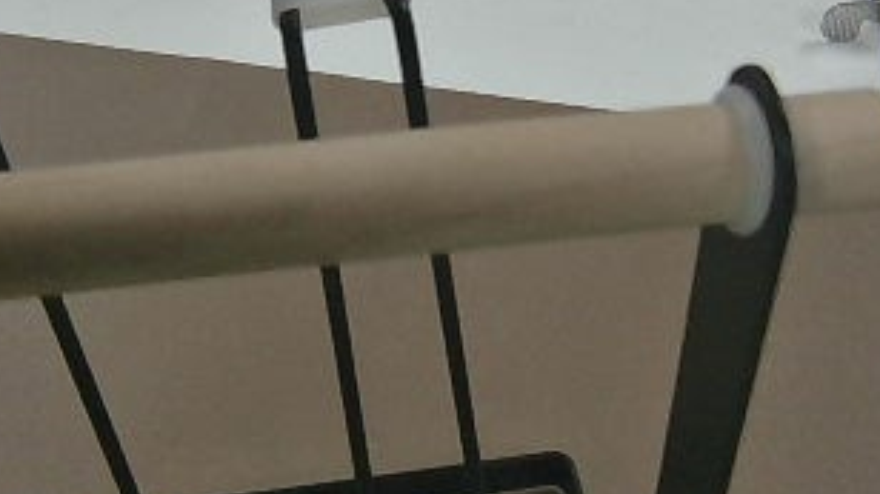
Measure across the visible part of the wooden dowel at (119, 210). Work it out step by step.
Physical size ≈ 1.3 cm
Endpoints: (115, 165), (128, 284)
Size in pixels = √((128 - 115)² + (284 - 165)²) = 120 px
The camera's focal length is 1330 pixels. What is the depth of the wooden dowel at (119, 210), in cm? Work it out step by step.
Depth = focal length × physical size / size in pixels = 1330 × 1.3 / 120 = 14.4 cm
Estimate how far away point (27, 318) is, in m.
0.36
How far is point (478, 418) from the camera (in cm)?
33.3
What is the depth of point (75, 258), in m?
0.14
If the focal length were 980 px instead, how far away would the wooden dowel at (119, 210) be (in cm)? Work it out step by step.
Depth = focal length × physical size / size in pixels = 980 × 1.3 / 120 = 10.6 cm
